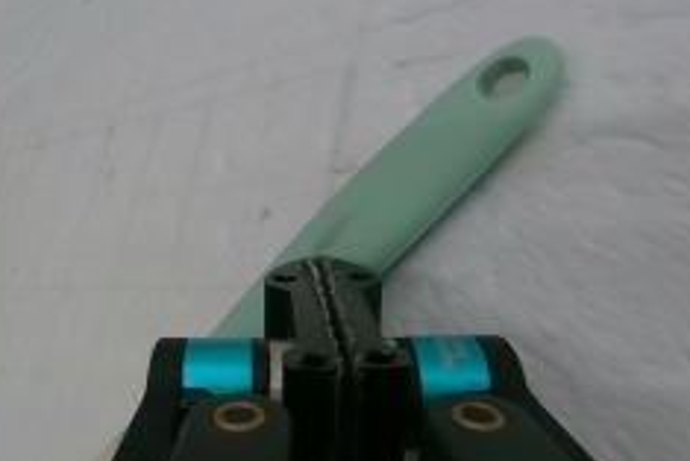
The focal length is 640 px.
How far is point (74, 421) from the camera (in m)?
0.15
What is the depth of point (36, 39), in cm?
23.5
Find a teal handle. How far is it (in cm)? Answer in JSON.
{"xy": [433, 162], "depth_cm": 10.3}
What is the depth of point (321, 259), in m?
0.10
